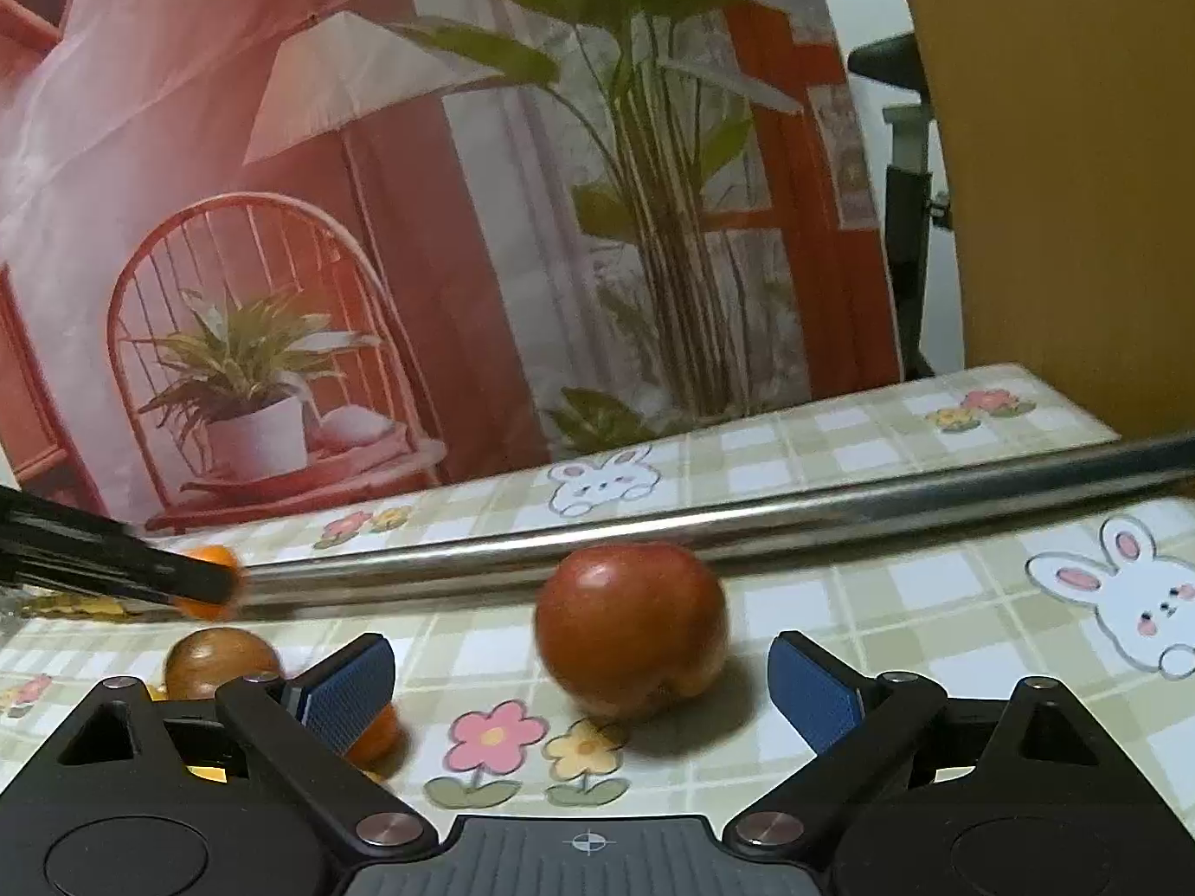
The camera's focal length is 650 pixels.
> Which way, right or left, should the view swing so the shot moves off the brown fruit at (214, 660) and onto the red apple at (631, 628)?
1: left
2: right
2
> Would the claim 'the brown fruit at (214, 660) sits to the left of the red apple at (631, 628) from the camera's view' be accurate?
1: no
2: yes
2
